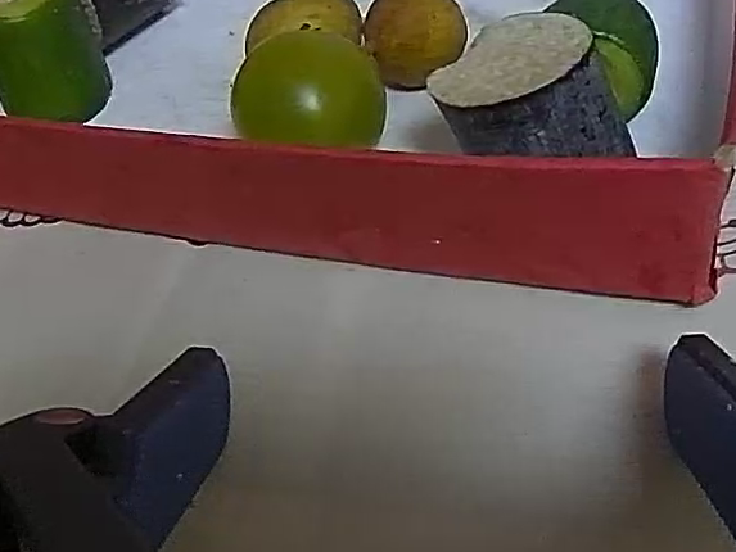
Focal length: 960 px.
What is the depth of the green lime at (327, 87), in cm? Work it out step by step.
Physical size ≈ 3.4 cm
Edges: (234, 81), (384, 92)
Size in pixels = √((384 − 234)² + (92 − 81)²) = 150 px
Distance = focal length × physical size ÷ size in pixels = 960 × 3.4 ÷ 150 = 21.8 cm
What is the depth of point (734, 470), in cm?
10.6
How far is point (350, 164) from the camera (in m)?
0.176
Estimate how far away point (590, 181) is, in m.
0.166
